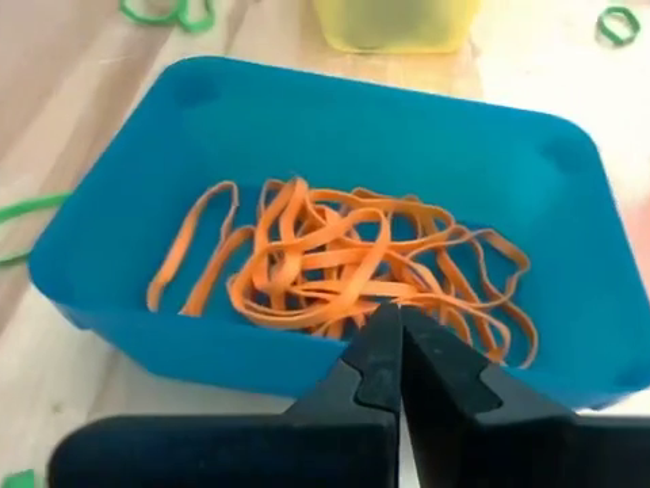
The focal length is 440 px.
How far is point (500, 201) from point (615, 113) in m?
0.18

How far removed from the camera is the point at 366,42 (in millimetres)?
342

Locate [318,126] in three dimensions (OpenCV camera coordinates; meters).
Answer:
(-0.002, -0.056, 0.211)

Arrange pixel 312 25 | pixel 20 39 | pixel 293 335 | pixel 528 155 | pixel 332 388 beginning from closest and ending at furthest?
1. pixel 332 388
2. pixel 293 335
3. pixel 528 155
4. pixel 20 39
5. pixel 312 25

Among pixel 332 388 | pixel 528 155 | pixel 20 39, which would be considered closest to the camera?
pixel 332 388

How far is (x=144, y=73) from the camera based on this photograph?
30.2 centimetres

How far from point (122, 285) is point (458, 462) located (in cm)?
15.5

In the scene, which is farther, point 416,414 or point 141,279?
point 141,279

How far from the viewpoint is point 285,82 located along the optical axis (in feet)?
0.65

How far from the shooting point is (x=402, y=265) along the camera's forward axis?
0.604 feet

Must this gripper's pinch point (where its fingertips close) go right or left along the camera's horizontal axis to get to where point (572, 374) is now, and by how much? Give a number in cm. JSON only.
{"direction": "right", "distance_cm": 7.3}

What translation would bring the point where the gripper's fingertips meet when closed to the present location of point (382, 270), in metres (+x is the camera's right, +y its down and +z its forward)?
(0.006, -0.008, 0.083)

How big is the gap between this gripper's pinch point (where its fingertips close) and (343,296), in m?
0.07

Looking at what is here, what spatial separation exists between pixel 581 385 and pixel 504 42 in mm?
339

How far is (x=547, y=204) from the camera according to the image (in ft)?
0.65

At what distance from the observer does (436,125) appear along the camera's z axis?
0.20 meters

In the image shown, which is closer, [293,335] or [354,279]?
[293,335]

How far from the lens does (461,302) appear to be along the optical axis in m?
0.18

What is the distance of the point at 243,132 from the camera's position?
0.718 feet

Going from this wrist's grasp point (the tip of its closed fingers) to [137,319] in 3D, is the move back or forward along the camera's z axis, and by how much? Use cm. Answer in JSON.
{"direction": "forward", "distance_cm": 2.0}

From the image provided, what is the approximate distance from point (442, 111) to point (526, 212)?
0.07 m

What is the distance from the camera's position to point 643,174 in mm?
271

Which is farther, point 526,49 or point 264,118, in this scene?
point 526,49

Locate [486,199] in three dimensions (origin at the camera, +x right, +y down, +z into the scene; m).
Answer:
(0.083, -0.022, 0.219)

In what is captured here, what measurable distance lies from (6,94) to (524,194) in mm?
303

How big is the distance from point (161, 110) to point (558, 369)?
191 mm

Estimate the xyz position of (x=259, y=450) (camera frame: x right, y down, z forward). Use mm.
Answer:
(-5, 17, 36)
